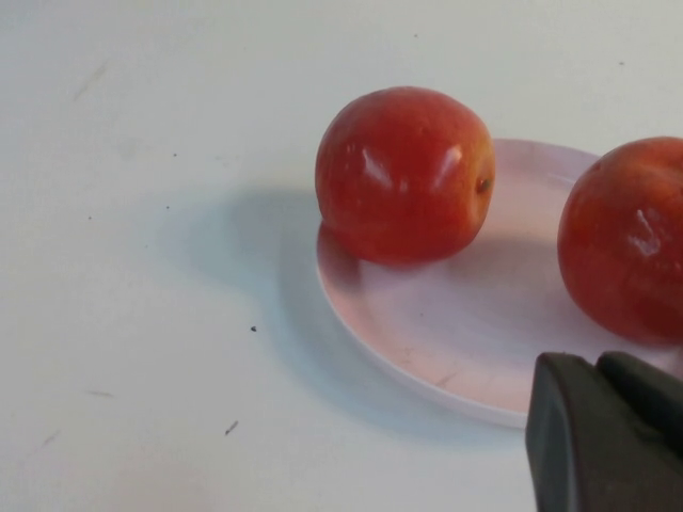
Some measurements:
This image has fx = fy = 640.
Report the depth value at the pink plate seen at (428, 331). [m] 0.275 m
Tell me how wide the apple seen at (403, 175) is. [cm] 7.8 cm
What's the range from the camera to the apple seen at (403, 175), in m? 0.250 m
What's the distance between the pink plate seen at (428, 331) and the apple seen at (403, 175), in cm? 6.9 cm
